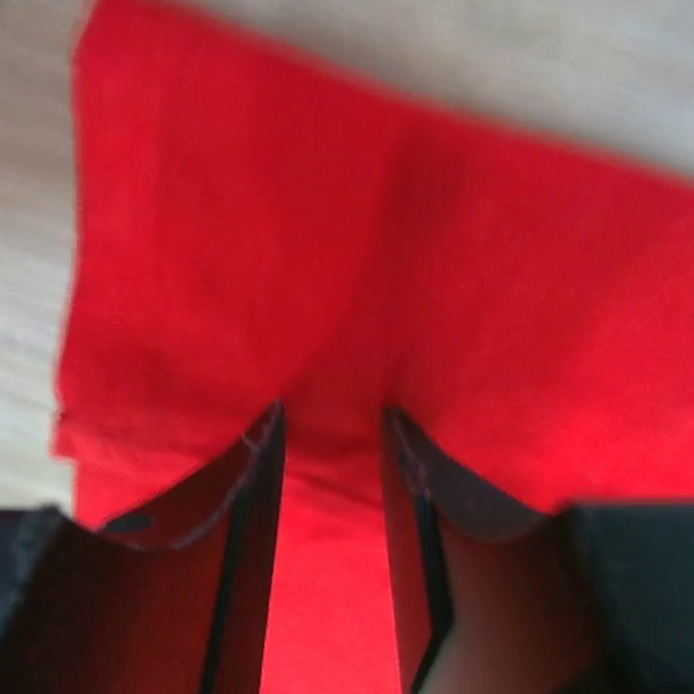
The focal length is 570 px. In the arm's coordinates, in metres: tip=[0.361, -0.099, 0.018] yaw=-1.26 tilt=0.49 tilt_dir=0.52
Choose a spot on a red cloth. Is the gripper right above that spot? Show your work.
Red cloth: at (334, 246)
Spot straight below the gripper: (338, 414)
Offset right in the image ≈ -0.001 m
Offset up in the image ≈ 0.046 m
Image right, in the arm's axes = (cos(yaw), sin(yaw)) = (cos(-1.26), sin(-1.26)) = (0.306, -0.952)
Image up, in the arm's axes = (-sin(yaw), cos(yaw)) = (0.952, 0.306)
Move = offset right × image right + offset up × image up = -0.001 × (0.306, -0.952) + 0.046 × (0.952, 0.306) = (0.043, 0.015) m
New position = tip + move = (0.361, -0.099) + (0.043, 0.015) = (0.404, -0.084) m
Length of the move = √(0.043² + 0.015²) = 0.046 m
Lined up (within 0.02 m)? 0.046 ≥ 0.02, so no
